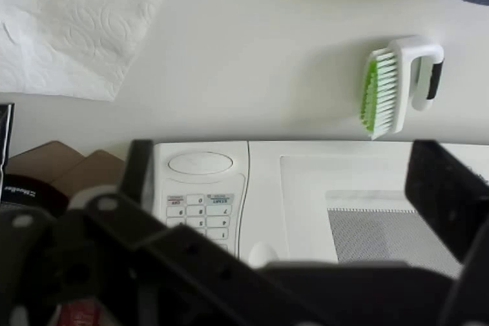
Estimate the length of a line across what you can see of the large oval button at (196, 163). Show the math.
Real size: about 6.5 cm
Opposite edges: (168, 163), (232, 163)
Size in pixels = 232 - 168 = 64 px
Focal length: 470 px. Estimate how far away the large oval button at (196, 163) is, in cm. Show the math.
Depth = focal length * real size / size in pixels = 470 * 6.5 / 64 = 47.7 cm
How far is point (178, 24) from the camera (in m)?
0.398
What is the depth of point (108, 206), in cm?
11.3
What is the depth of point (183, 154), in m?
0.481
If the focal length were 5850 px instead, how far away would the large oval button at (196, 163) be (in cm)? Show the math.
Depth = focal length * real size / size in pixels = 5850 * 6.5 / 64 = 594.1 cm
